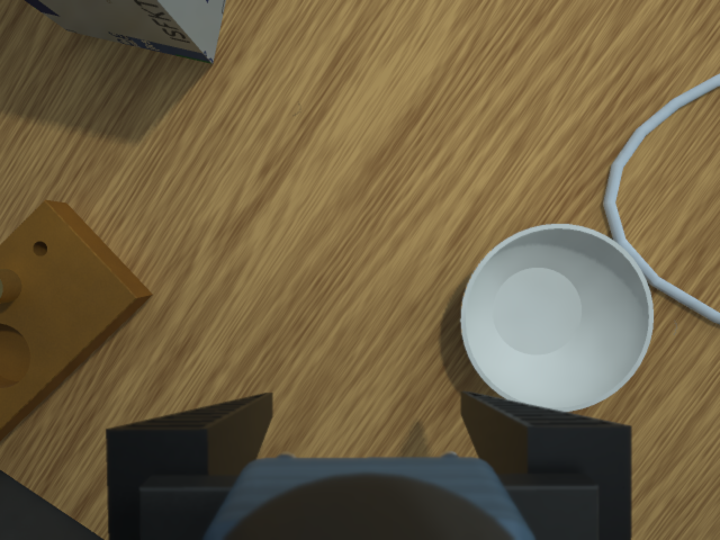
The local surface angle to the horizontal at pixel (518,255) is 41 degrees.
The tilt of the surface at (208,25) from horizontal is 90 degrees.
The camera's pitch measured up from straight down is 3 degrees.
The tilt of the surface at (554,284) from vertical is 90 degrees.
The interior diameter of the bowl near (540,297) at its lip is 78 mm.
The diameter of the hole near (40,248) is 7 mm.
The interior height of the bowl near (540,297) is 22 mm.
